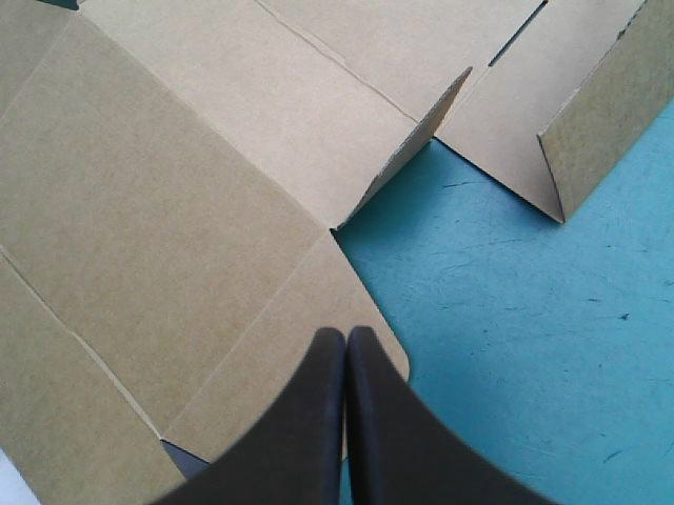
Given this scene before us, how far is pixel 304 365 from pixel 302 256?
0.247m

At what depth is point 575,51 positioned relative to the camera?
1.166ft

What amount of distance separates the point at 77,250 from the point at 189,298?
0.333 ft

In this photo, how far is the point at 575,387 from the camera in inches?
12.24

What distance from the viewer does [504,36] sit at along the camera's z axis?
36.6 cm

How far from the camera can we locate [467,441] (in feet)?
1.033

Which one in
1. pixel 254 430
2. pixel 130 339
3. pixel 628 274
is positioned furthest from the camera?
pixel 130 339

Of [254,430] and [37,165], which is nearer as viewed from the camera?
[254,430]

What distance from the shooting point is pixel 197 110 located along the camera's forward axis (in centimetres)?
38.8

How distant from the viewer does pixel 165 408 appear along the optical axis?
1.170 ft

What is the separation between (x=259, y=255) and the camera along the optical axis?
0.353 m

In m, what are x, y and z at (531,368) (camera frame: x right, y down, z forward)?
(0.118, 0.085, 0.317)

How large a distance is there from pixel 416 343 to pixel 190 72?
0.860ft

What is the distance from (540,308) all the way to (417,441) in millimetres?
275

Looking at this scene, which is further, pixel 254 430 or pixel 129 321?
pixel 129 321

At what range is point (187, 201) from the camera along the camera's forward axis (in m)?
0.373

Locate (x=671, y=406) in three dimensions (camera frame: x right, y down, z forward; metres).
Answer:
(0.192, 0.102, 0.300)

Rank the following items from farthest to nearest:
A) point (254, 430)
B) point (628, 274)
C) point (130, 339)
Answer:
point (130, 339)
point (628, 274)
point (254, 430)

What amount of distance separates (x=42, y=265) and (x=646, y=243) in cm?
42.0

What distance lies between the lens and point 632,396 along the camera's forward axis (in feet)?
1.001

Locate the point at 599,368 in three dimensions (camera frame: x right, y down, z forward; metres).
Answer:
(0.156, 0.083, 0.311)

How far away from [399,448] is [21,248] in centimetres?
41.7

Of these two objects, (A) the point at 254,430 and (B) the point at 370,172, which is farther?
(B) the point at 370,172
